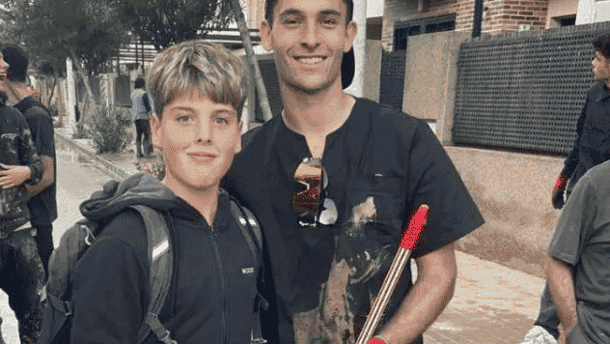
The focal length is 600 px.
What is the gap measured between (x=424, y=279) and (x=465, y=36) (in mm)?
6724

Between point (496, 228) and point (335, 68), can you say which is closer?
point (335, 68)

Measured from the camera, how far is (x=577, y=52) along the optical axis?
6.47 meters

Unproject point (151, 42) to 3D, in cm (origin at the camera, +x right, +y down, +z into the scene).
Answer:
(-379, -319, 1437)

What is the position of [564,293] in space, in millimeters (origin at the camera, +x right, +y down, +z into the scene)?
(1125, 527, 2687)

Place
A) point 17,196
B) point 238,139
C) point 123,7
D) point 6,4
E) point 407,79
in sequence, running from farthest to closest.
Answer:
point 6,4 → point 123,7 → point 407,79 → point 17,196 → point 238,139

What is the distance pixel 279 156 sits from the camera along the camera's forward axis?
6.04 ft

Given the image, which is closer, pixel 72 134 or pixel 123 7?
pixel 123 7

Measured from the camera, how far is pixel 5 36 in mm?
30136

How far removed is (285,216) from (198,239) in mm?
283

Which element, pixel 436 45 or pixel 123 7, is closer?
pixel 436 45

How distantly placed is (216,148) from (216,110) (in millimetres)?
108

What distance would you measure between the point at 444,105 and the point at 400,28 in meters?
6.39

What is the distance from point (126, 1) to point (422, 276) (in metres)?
13.0

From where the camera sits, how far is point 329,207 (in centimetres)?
174

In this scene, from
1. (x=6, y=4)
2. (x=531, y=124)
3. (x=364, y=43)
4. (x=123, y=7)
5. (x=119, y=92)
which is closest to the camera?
(x=364, y=43)

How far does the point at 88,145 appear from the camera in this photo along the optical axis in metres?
19.5

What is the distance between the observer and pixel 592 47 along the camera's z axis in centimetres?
628

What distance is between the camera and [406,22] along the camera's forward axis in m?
13.6

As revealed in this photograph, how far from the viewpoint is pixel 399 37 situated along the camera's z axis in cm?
1404

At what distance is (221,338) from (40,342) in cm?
48

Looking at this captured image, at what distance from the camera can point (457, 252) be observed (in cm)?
768

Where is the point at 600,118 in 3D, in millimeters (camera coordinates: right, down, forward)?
(2214, -404, 4630)
